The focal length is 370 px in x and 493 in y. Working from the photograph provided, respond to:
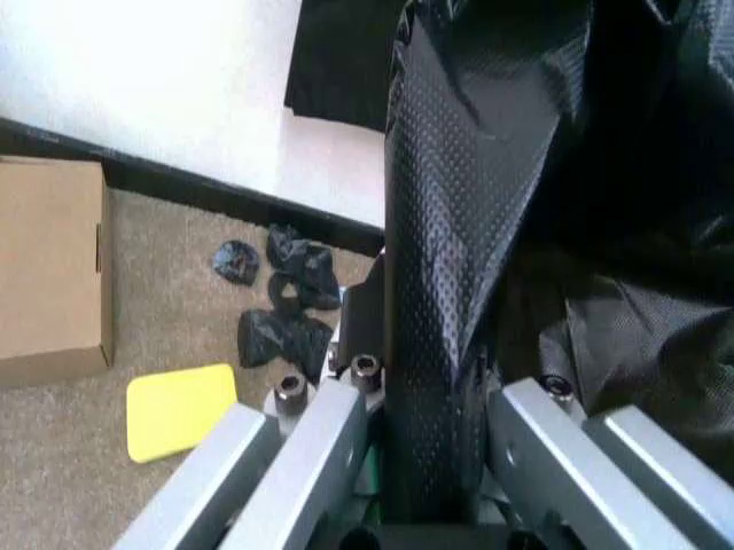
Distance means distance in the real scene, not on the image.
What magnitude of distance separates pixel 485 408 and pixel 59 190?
51.5 cm

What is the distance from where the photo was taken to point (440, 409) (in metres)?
0.078

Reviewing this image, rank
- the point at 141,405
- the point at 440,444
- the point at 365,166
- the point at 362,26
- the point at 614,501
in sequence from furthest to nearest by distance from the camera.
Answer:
the point at 365,166
the point at 141,405
the point at 362,26
the point at 440,444
the point at 614,501

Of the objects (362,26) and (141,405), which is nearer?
(362,26)

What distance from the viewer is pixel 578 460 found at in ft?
0.210

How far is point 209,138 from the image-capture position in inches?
18.44

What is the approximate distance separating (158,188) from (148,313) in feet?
0.450

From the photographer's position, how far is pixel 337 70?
358 millimetres

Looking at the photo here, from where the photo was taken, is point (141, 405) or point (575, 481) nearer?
point (575, 481)

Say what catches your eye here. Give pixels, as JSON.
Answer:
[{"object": "bag", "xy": [443, 229]}]

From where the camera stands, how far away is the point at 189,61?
393 mm

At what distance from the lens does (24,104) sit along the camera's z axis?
42.1cm

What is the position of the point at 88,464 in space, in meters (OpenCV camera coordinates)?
(-0.285, 0.143, 0.377)

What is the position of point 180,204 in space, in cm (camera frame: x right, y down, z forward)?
(-26.8, -8.1, 53.4)

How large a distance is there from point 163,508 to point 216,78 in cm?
42.1

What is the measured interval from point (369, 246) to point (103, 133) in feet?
1.262

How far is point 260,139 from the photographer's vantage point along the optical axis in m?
0.475

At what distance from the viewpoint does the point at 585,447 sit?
0.067m
